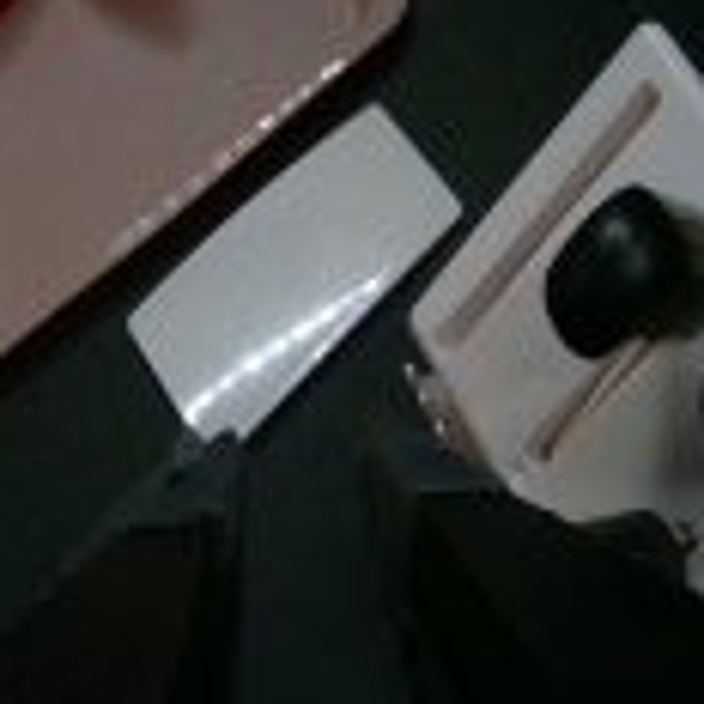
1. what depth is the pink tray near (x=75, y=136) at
35.2 cm
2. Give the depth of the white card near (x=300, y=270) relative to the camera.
32.8 cm
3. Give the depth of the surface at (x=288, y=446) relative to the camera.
30.9 cm
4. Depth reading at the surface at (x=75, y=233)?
33.9 cm
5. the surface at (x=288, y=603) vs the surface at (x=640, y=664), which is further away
the surface at (x=288, y=603)
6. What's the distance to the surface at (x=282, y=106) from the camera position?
34.3 cm
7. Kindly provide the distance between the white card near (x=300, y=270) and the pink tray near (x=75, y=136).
9.8 cm
